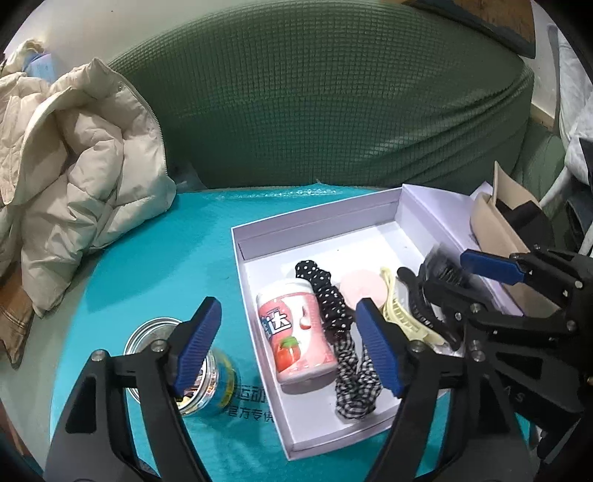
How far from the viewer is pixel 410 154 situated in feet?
1.085

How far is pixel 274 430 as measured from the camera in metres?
0.147

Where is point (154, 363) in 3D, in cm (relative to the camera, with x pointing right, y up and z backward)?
(-4.9, -4.5, -6.3)

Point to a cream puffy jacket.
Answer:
[82,178]

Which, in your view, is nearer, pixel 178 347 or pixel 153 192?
pixel 178 347

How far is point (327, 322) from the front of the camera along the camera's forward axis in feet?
0.600

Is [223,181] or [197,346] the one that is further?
[223,181]

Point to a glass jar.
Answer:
(219, 386)

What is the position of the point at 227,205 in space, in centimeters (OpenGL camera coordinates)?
(-10.2, 5.4, -36.1)

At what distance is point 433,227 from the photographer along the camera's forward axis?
22.9 centimetres

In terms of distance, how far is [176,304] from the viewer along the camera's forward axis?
0.241 meters

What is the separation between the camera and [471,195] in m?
0.339

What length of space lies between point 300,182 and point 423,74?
0.930ft

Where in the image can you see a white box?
(237, 241)

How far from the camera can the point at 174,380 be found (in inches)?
2.38

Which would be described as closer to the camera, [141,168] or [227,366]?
[227,366]

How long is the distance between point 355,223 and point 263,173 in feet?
0.630

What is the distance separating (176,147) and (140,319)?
0.299 metres

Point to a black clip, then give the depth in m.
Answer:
(421, 304), 0.195 m

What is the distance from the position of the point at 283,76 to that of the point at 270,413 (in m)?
0.400

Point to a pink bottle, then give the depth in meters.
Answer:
(297, 334), 0.160 meters

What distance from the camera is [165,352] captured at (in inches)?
2.71
